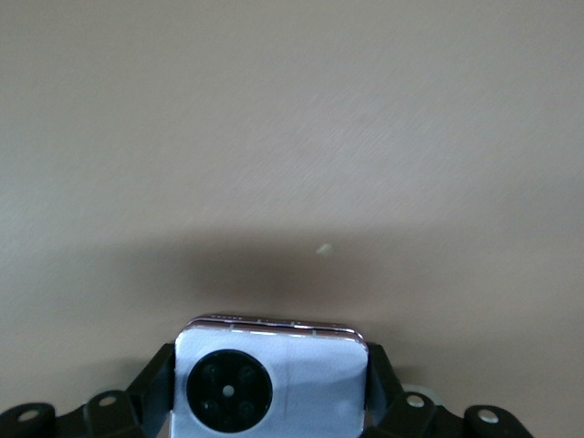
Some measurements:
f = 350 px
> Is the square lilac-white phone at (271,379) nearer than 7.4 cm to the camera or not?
no
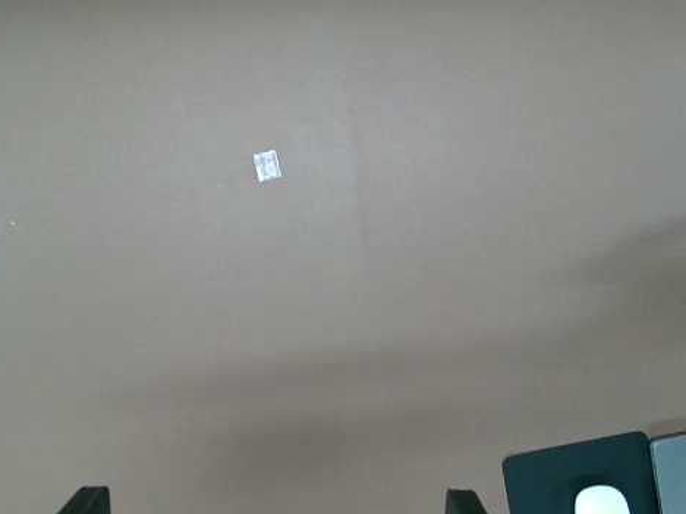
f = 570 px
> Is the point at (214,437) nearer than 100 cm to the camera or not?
yes
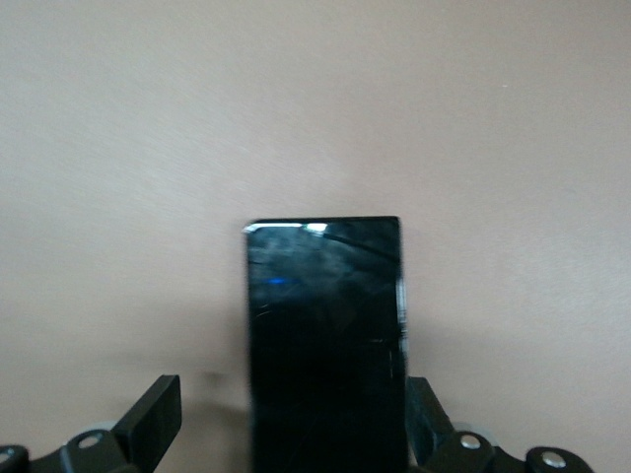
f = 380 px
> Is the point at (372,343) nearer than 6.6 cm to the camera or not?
no
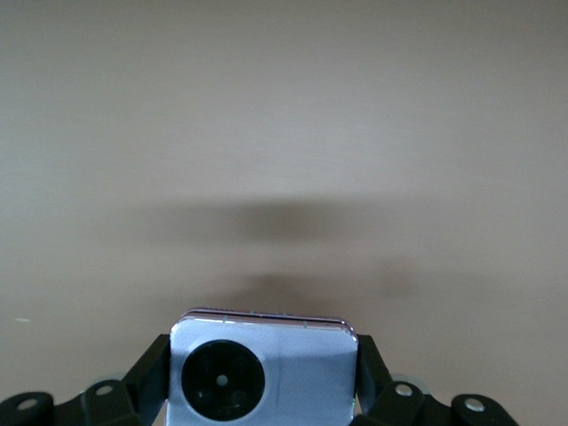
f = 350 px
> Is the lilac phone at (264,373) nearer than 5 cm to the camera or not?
no
